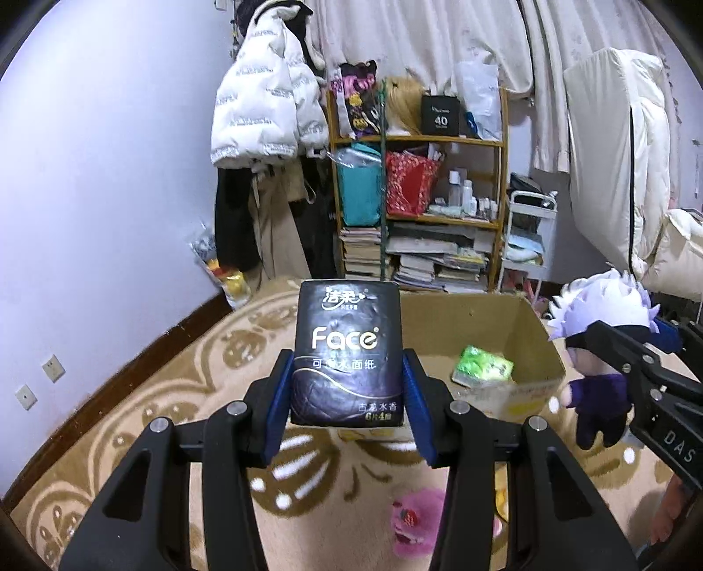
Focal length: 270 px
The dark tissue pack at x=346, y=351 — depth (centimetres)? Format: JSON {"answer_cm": 10.4}
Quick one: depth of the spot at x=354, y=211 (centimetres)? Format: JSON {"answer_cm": 106.1}
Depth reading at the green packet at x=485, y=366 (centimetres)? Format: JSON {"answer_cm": 31.1}
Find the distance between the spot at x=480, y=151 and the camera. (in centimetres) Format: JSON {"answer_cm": 102.2}
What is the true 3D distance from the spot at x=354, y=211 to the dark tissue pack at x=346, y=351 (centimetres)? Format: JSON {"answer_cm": 101.2}
